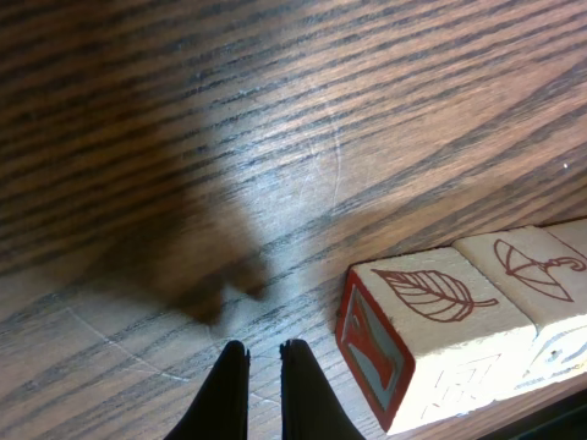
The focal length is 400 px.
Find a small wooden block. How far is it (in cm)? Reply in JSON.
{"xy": [434, 335], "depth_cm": 8.1}
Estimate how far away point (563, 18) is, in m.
0.075
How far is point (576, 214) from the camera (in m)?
0.115
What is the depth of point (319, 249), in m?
0.093
